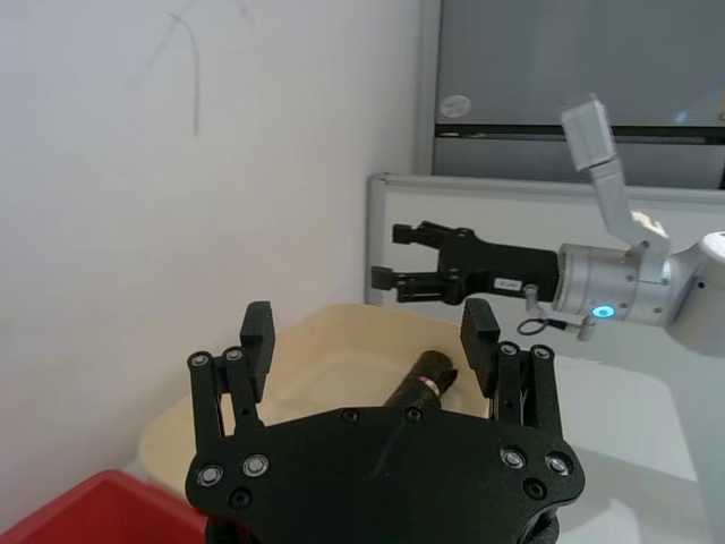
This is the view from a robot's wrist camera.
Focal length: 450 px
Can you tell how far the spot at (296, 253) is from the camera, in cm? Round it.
67 centimetres
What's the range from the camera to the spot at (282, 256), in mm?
636 millimetres
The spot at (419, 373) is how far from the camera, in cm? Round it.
54 centimetres
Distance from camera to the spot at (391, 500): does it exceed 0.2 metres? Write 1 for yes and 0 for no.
0
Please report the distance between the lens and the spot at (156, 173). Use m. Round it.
0.42 metres
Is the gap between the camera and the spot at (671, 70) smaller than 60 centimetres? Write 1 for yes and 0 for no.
0
